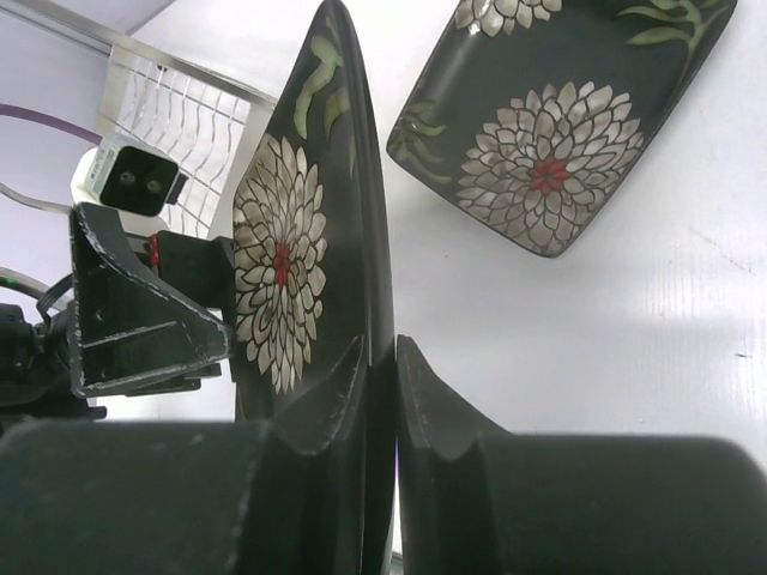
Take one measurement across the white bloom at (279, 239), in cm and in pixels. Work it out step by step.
Actual span: about 11.6 cm
Edges: (277, 140), (284, 390)
Span in pixels = sqrt((284 - 277)^2 + (390 - 140)^2) = 250 px
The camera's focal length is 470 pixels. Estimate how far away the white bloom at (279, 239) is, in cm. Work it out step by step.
Depth = focal length * actual span / span in pixels = 470 * 11.6 / 250 = 21.8 cm
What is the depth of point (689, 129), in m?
0.296
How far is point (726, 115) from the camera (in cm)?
28.5
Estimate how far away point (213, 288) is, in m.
0.303
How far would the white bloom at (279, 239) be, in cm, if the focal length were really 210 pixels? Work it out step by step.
Depth = focal length * actual span / span in pixels = 210 * 11.6 / 250 = 9.7 cm
